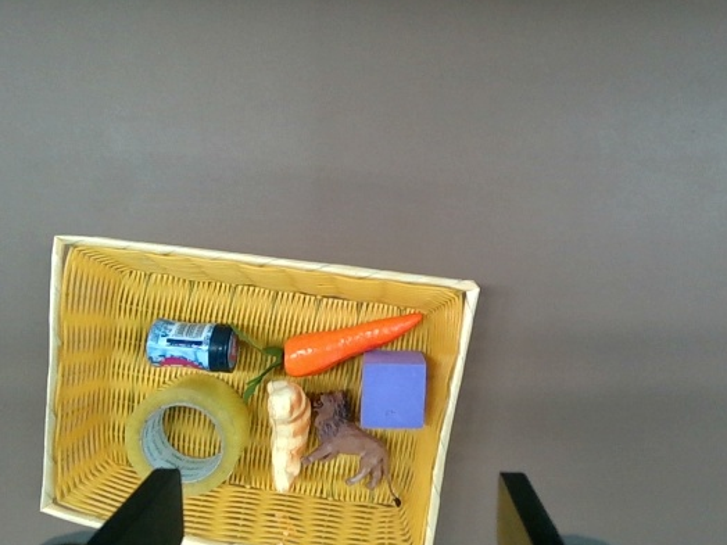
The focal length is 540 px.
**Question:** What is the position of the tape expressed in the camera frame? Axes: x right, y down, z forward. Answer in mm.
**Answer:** (-170, 102, 521)

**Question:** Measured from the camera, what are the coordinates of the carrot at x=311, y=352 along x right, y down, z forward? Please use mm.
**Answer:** (-68, 62, 527)

